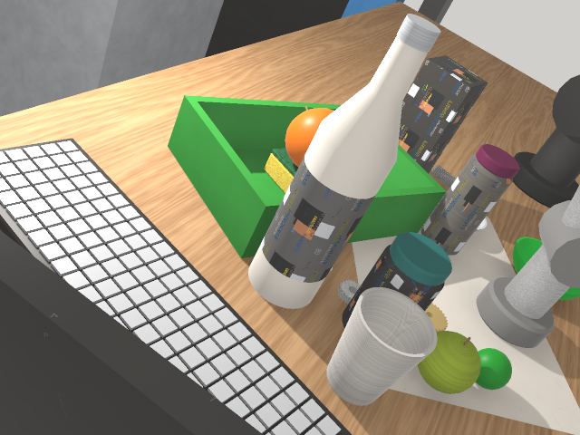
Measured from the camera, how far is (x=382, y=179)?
52.7 cm

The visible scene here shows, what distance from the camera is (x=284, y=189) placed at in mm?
761

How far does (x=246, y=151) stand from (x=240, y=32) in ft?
8.744

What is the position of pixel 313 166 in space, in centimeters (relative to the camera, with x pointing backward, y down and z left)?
(-52.5, -4.5, -2.1)

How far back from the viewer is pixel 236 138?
2.571 ft

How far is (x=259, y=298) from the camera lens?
1.974 feet

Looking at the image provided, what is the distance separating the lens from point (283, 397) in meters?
0.497

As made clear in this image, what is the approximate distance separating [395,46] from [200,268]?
0.943 ft

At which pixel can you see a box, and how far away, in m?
[436, 108], 0.812 m

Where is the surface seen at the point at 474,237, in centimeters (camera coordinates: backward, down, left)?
(-87.9, 3.0, -27.4)

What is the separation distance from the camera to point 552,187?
3.500 ft

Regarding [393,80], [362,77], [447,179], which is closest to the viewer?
[393,80]

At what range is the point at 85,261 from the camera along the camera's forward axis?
525mm

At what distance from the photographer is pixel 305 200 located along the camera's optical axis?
0.537 metres

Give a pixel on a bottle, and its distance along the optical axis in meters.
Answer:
(339, 177), 0.512 meters

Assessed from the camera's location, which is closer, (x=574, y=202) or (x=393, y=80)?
(x=393, y=80)

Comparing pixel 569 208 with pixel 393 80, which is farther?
pixel 569 208

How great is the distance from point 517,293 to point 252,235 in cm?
33.0

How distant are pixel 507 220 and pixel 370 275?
481 millimetres
